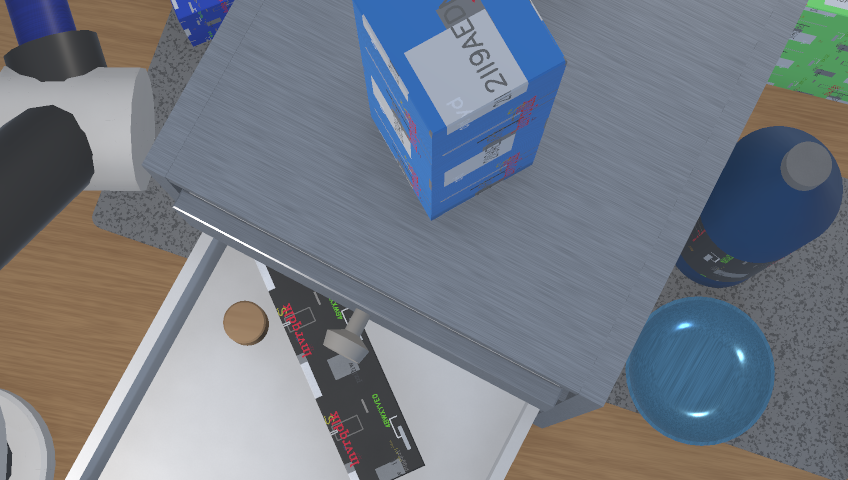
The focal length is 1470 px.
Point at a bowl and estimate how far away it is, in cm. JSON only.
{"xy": [700, 371], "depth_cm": 125.1}
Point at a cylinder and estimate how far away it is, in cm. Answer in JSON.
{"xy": [246, 323], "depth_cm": 96.6}
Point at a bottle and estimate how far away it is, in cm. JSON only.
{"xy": [763, 206], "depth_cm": 101.1}
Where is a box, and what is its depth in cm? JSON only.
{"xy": [458, 90], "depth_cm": 61.8}
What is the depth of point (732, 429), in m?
1.226
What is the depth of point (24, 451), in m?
1.214
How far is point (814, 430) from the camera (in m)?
1.248
